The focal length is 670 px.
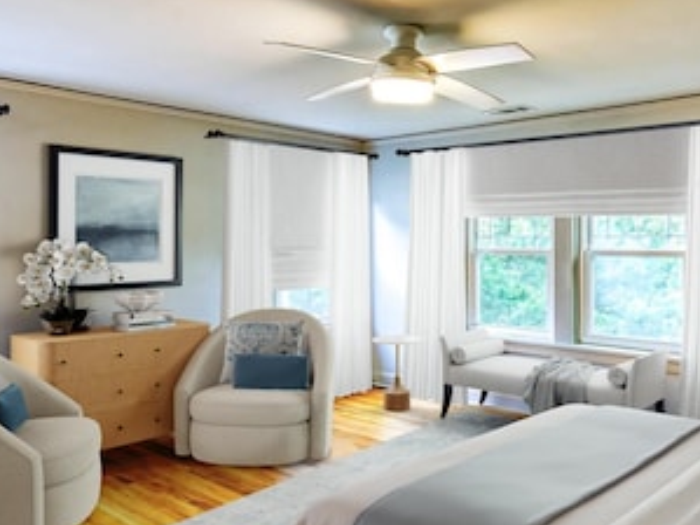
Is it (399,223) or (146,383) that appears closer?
(146,383)

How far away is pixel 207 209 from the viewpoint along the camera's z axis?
5598 millimetres

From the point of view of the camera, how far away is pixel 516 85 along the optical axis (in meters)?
4.11

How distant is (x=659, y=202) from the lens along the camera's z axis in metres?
4.47

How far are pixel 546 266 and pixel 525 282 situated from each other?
0.84ft

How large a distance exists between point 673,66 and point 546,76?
711mm

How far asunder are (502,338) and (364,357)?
4.77 ft

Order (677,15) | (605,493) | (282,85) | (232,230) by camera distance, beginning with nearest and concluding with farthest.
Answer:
(605,493), (677,15), (282,85), (232,230)

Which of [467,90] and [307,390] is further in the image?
[307,390]

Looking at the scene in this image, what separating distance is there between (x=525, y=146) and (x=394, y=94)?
2659mm

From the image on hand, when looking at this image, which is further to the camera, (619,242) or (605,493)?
(619,242)

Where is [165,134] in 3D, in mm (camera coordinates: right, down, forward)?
(-1354, -972, 5324)

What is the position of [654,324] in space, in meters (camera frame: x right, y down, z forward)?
(2.29, 0.46, 4.78)

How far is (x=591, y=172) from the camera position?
15.9 feet

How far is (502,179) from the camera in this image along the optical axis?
5420 mm

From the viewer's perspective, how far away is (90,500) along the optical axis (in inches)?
149

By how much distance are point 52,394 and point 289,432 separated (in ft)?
4.51

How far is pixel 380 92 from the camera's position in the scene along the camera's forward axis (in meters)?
2.91

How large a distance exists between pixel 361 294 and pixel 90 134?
8.90 ft

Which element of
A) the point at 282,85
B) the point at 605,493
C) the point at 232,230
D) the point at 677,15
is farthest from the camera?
the point at 232,230

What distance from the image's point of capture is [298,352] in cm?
490

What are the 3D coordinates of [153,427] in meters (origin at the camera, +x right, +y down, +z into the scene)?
(-1.29, 1.11, 4.86)

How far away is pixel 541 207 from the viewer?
203 inches
